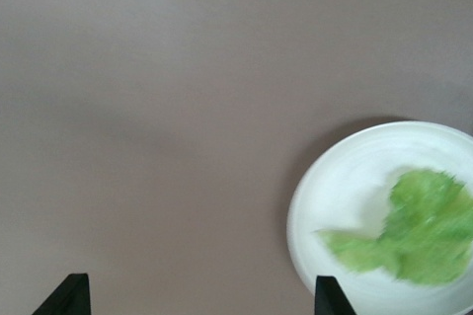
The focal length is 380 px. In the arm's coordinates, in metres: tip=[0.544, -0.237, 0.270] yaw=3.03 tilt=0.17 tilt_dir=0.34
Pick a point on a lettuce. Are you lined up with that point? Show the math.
Lettuce: at (422, 226)
Where the gripper would land: (255, 167)
Offset right in the image ~ 0.176 m
Offset up in the image ~ -0.058 m
Image right, in the arm's axes = (cos(yaw), sin(yaw)) = (cos(3.03), sin(3.03)) = (-0.994, 0.111)
Image up, in the arm's axes = (-sin(yaw), cos(yaw)) = (-0.111, -0.994)
Move = offset right * image right + offset up * image up = 0.176 * (-0.994, 0.111) + (-0.058) * (-0.111, -0.994) = (-0.169, 0.077) m
New position = tip + move = (0.544, -0.237) + (-0.169, 0.077) = (0.375, -0.160) m
Distance to move = sqrt((-0.169)**2 + 0.077**2) = 0.186 m
Lined up (within 0.02 m)? 0.186 >= 0.02, so no
